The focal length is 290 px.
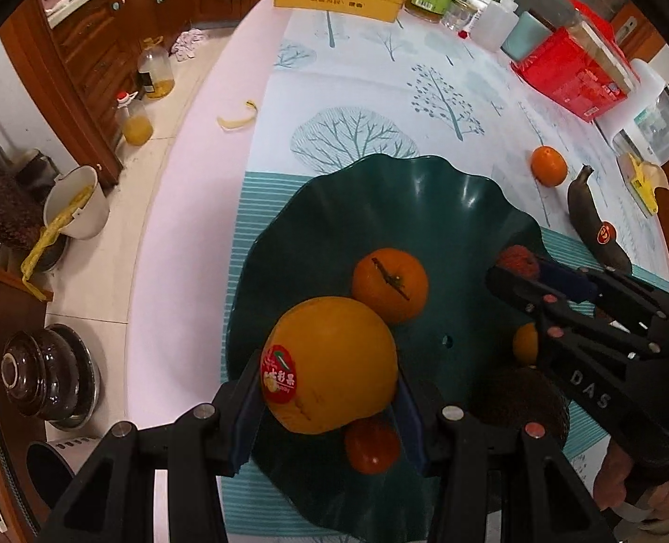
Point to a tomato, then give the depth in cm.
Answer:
[371,444], 11.6 cm

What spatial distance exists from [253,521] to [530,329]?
0.208m

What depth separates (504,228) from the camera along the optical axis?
0.184m

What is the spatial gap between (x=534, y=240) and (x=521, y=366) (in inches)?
3.73

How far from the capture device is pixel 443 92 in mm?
255

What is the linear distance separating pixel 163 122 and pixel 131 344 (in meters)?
1.319

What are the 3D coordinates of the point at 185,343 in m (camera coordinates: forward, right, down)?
(0.139, -0.081, 0.039)

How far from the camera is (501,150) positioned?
0.244 meters

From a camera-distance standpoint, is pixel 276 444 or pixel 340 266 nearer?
pixel 276 444

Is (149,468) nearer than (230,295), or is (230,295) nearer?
(149,468)

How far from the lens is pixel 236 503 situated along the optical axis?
0.377 ft

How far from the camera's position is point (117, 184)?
0.889m

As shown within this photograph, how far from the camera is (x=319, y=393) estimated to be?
8.7cm

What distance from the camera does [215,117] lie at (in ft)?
0.615

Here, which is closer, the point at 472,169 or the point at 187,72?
the point at 472,169

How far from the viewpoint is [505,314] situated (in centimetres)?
17.3

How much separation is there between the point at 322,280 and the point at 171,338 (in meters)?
0.090

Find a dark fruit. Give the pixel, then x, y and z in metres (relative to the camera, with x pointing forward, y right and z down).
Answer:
[519, 408], at (0.116, 0.098, 0.070)

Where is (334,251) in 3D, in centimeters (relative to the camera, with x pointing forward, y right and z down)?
(15.7, 0.0, -1.1)
